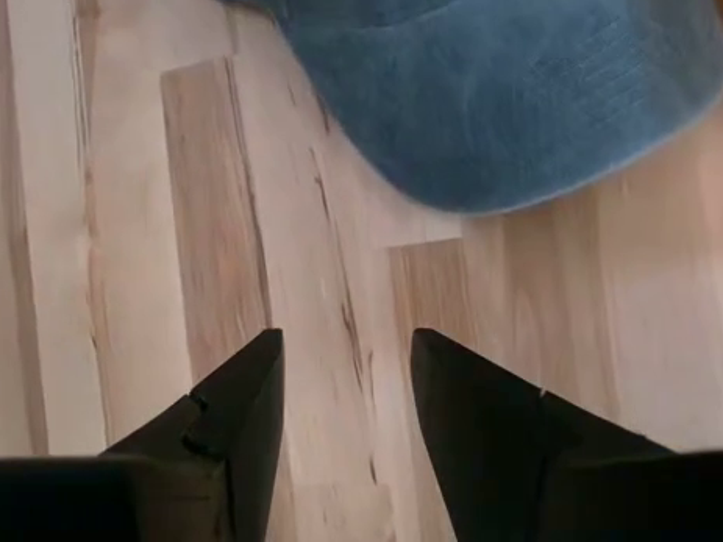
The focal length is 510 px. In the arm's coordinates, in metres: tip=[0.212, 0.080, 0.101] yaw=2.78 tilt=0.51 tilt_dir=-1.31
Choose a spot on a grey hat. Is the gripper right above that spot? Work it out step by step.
Grey hat: pixel (522, 105)
Going straight down, the gripper lands at: (410, 318)
Gap right in the picture ~ 0.042 m
Gap up in the picture ~ 0.075 m
Picture right, in the arm's axes = (cos(yaw), sin(yaw)) = (cos(2.78), sin(2.78)) = (-0.935, 0.354)
Picture up, in the arm's axes = (-sin(yaw), cos(yaw)) = (-0.354, -0.935)
Move = gap right * picture right + gap up * picture up = 0.042 * (-0.935, 0.354) + 0.075 * (-0.354, -0.935) = (-0.066, -0.055) m
Target = tip + move = (0.212, 0.080) + (-0.066, -0.055) = (0.146, 0.025) m
Length of the move = sqrt((-0.066)**2 + (-0.055)**2) = 0.086 m
Lined up (within 0.02 m)? 0.086 >= 0.02, so no
